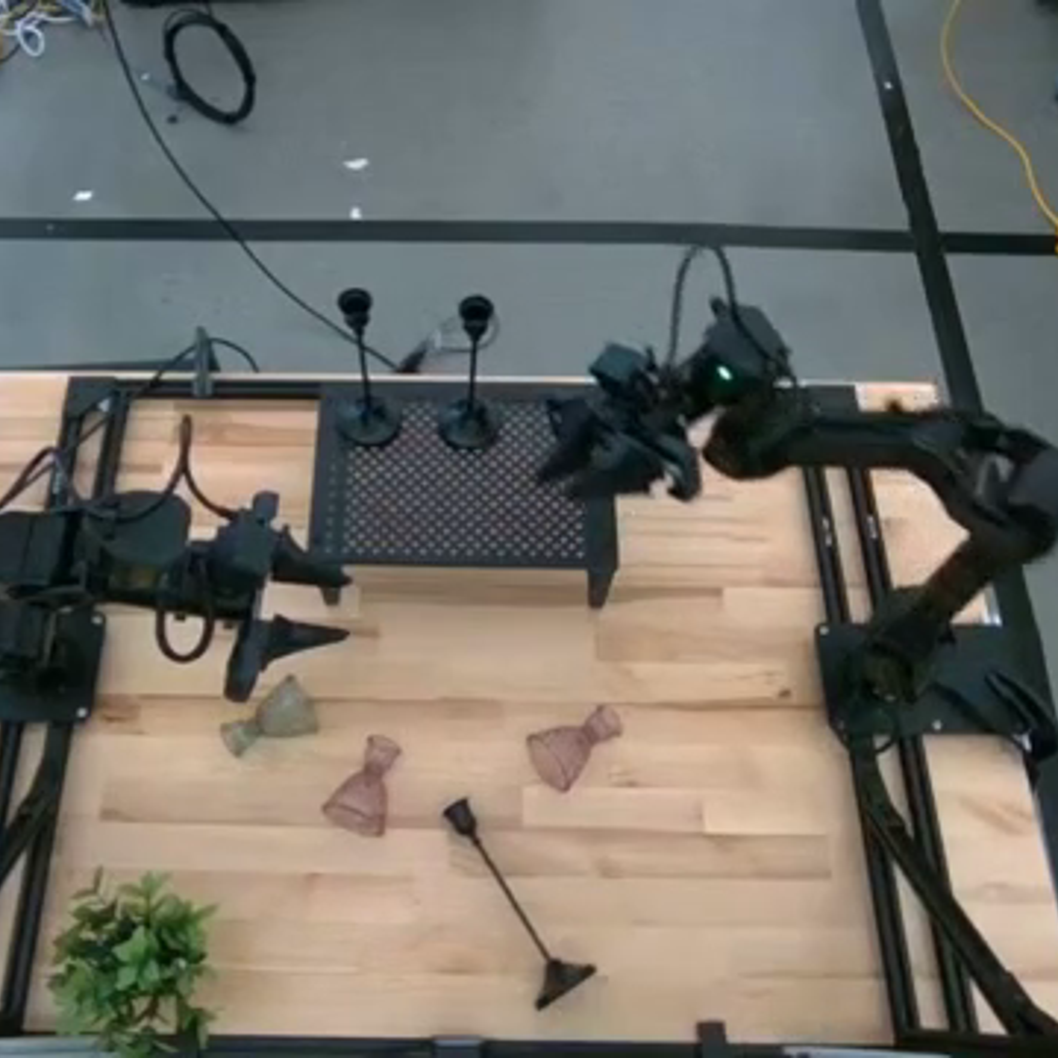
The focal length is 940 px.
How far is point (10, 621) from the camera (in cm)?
89.4
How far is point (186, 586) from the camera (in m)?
0.753
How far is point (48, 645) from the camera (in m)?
0.933
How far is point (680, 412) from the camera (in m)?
0.850
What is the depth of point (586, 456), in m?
0.880
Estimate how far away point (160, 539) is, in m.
0.688
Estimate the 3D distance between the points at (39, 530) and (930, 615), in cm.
77.9
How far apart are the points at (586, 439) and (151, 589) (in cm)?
40.8
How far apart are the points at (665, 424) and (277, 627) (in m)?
0.386
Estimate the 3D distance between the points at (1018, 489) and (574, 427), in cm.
35.4
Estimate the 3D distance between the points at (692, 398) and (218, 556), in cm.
44.3
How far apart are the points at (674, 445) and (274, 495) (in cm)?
34.6
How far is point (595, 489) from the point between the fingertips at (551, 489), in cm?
3.9
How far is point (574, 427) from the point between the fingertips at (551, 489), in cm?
6.8
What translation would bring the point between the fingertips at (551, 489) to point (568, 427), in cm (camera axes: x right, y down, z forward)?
2.0, -5.8, 3.2
